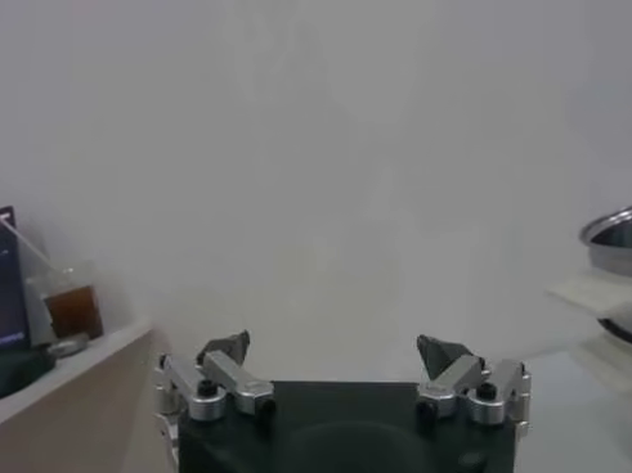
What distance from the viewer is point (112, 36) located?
0.70 m

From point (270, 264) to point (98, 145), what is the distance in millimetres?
366

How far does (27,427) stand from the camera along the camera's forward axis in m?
0.83

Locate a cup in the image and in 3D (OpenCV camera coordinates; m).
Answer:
(72, 309), at (-0.394, 0.118, 0.683)

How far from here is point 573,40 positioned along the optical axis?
1.946 ft

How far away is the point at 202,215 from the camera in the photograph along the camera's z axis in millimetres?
721

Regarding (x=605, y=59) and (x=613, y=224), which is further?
(x=605, y=59)

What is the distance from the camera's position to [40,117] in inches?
29.32

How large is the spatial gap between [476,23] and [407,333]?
483mm

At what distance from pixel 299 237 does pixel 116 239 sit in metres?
0.33

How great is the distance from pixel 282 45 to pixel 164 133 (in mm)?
244

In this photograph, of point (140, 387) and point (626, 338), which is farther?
point (140, 387)

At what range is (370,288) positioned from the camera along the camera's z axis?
0.69m

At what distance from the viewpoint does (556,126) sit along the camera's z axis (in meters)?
0.61

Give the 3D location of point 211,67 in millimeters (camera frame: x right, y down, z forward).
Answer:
(-169, -274, 685)

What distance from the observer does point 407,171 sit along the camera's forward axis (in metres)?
0.66

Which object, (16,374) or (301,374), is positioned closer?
(16,374)

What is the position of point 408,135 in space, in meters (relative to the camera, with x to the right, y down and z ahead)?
(0.142, -0.155, 0.649)
